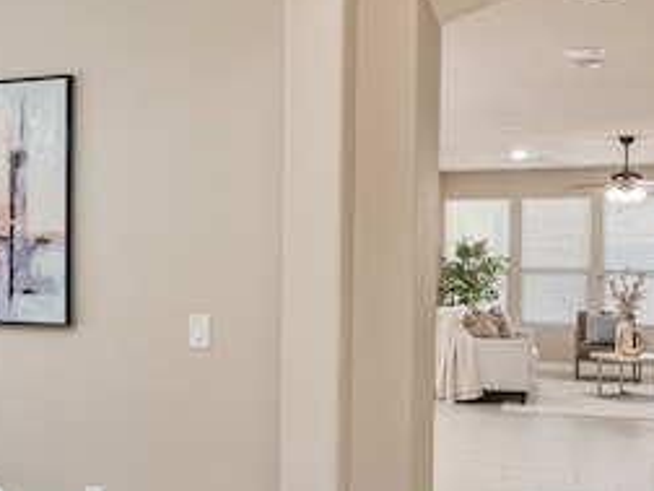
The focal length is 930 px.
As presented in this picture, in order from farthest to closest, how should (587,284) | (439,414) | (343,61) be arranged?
(587,284) > (439,414) > (343,61)

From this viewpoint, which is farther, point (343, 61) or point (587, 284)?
point (587, 284)

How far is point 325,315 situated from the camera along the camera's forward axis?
3130mm

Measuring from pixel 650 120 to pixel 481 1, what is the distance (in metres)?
5.58

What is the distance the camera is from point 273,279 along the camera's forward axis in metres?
3.45

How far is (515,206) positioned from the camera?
41.0 ft

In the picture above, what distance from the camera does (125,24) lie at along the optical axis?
3.59 m

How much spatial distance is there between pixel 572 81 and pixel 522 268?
564 centimetres

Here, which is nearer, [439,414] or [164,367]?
[164,367]

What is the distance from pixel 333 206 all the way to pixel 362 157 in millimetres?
273

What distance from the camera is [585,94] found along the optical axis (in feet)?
25.0

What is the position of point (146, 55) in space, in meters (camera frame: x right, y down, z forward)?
(-0.70, -0.73, 3.57)

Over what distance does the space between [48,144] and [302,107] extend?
3.70 feet

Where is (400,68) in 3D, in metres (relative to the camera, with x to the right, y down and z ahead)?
(0.23, -0.59, 3.30)

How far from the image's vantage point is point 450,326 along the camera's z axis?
367 inches

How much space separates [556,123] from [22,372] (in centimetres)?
631

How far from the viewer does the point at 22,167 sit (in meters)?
3.66

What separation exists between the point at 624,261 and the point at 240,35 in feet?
31.6

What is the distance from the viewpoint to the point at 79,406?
3623mm

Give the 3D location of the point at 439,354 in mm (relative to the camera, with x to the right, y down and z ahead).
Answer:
(1038, 1058, 9301)

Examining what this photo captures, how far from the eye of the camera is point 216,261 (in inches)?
138

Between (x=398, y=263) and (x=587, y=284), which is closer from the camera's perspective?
(x=398, y=263)

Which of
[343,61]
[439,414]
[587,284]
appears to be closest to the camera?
[343,61]
